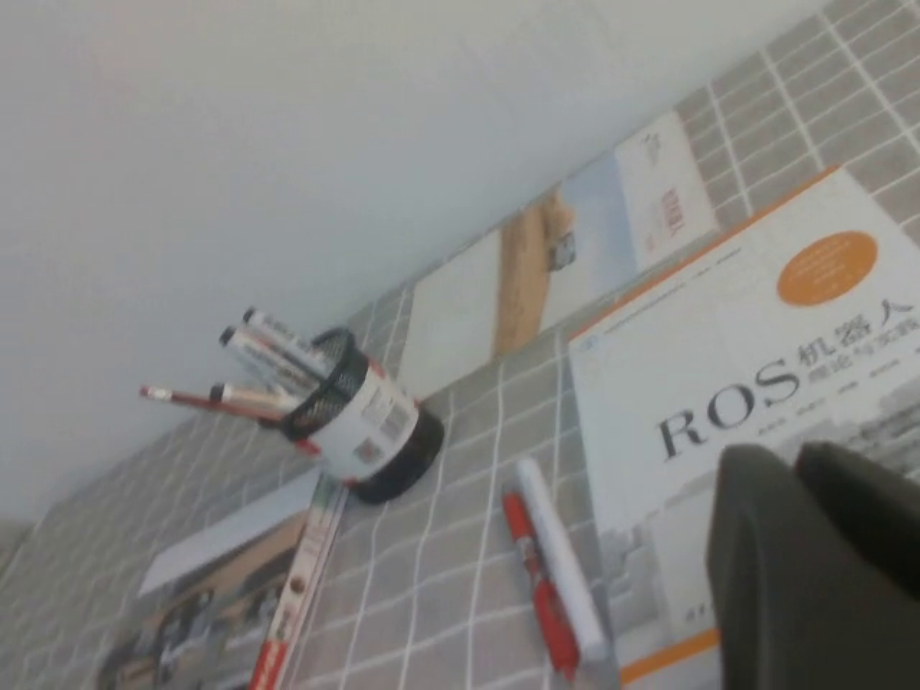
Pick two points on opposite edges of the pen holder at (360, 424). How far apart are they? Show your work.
Real span ≈ 7.6 cm
Opposite edges: (314, 461), (393, 381)
Span in pixels = sqrt((393 - 314)^2 + (461 - 381)^2) = 112 px
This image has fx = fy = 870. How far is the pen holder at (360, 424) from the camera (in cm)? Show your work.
Distance from the camera = focal length * real span / span in pixels = 870 * 7.6 / 112 = 59.0 cm
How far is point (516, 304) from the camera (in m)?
0.67
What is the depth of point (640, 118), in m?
0.74
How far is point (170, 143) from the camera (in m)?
0.81
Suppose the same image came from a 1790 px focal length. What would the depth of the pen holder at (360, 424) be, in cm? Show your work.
Distance from the camera = focal length * real span / span in pixels = 1790 * 7.6 / 112 = 121.5 cm
